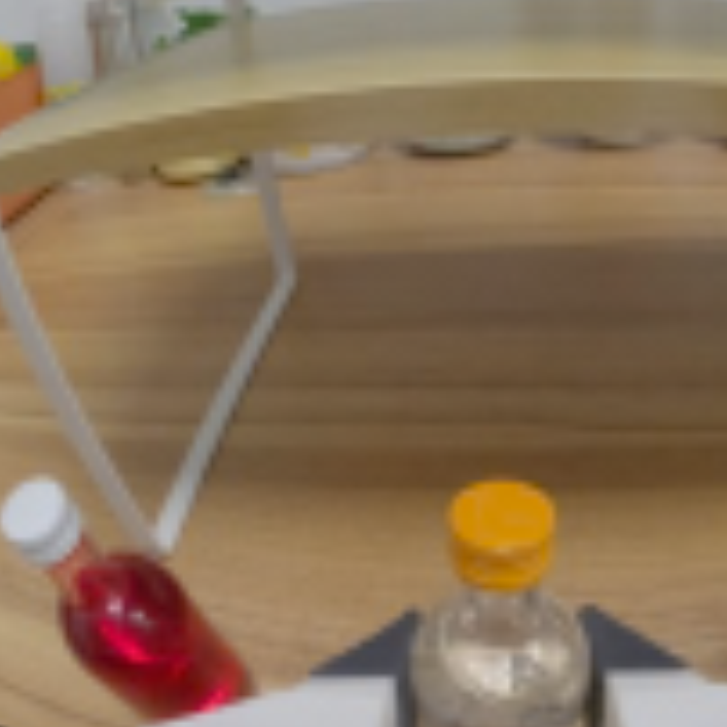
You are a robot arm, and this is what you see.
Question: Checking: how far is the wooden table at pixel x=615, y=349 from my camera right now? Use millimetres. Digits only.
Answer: 281

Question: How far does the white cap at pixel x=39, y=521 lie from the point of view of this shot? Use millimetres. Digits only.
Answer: 118

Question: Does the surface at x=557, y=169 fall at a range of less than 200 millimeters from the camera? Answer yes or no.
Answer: No

